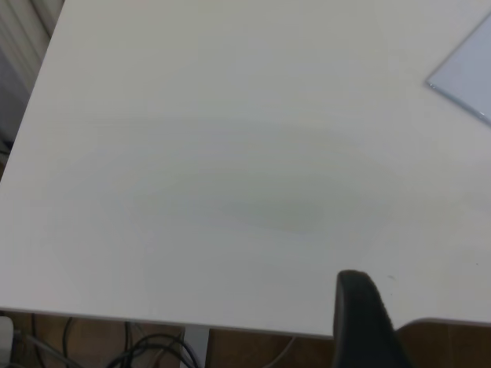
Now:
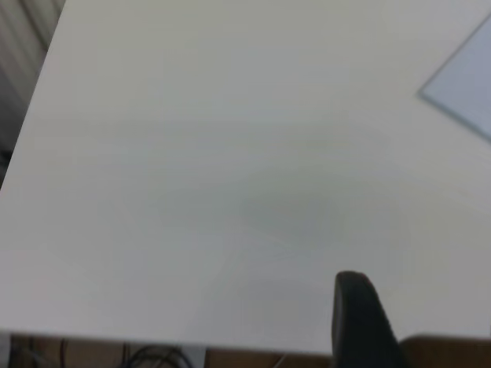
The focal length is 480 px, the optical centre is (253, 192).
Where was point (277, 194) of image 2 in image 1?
[280, 179]
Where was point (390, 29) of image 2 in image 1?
[397, 17]
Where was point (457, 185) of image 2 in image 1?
[461, 173]
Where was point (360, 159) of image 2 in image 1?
[364, 146]
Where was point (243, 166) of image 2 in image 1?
[246, 151]
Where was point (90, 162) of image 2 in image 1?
[95, 144]
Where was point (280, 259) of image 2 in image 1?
[282, 244]
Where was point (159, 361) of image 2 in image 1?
[162, 350]
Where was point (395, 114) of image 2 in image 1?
[400, 102]
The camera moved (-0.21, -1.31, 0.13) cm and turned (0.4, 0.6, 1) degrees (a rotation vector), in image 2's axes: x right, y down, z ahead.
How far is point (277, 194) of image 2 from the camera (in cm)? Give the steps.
Same point in image 1: (280, 179)
Lens distortion: small
Corrected for the turn = (280, 179) rotated by (-0.4, -0.6, -1) degrees = (275, 182)
Shift in y = 182 - 194 = -12 px
Pixels from centre = 182 - 192 = -10 px
Depth = (focal length * move down - pixels from centre * move ahead) / shift = (480 * (-1.31) - (-10) * 0.13) / (-12) = (-628.8 - (-1.3)) / (-12) = -627.5 / (-12) = 52.3 cm
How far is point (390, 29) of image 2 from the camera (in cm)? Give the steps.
Same point in image 1: (397, 17)
Lens distortion: small
Corrected for the turn = (397, 17) rotated by (-0.4, -0.6, -1) degrees = (388, 19)
Shift in y = 19 - 29 = -10 px
Pixels from centre = 19 - 192 = -173 px
Depth = (focal length * move down - pixels from centre * move ahead) / shift = (480 * (-1.31) - (-173) * 0.13) / (-10) = (-628.8 - (-22.49)) / (-10) = -606.31 / (-10) = 60.6 cm
